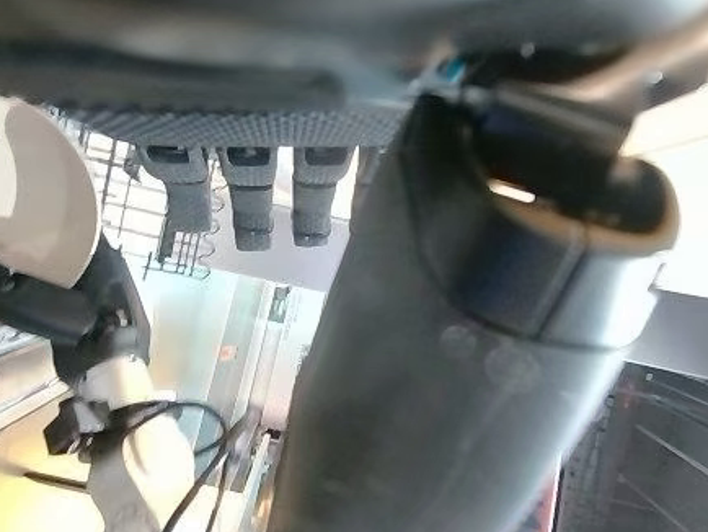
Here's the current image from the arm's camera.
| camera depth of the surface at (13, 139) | 41 centimetres |
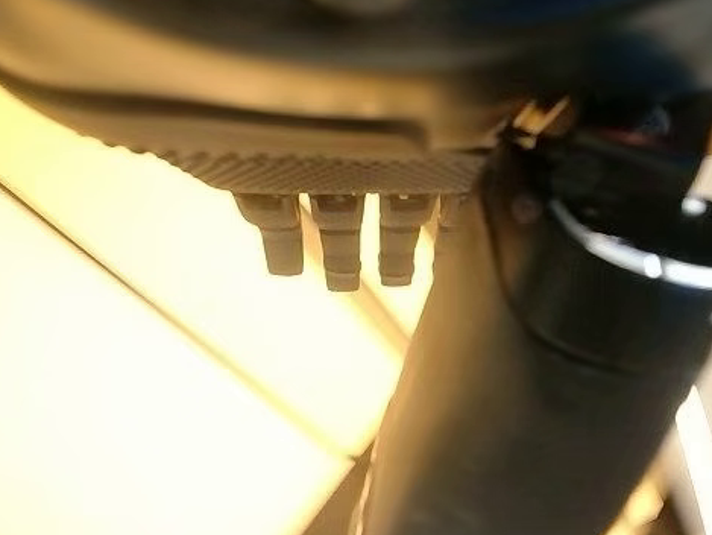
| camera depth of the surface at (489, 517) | 6 centimetres |
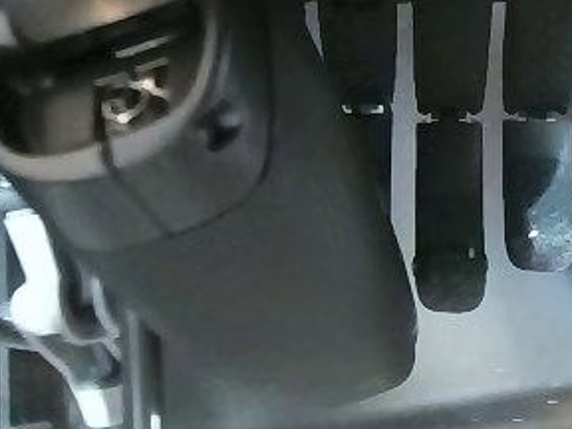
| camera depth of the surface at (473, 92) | 11 centimetres |
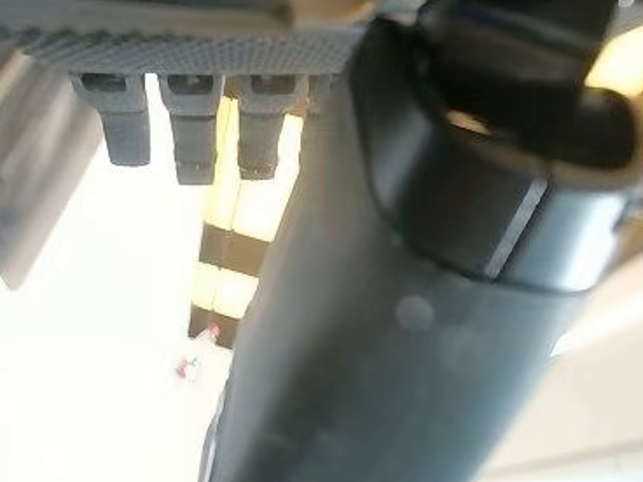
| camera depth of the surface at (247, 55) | 8 centimetres |
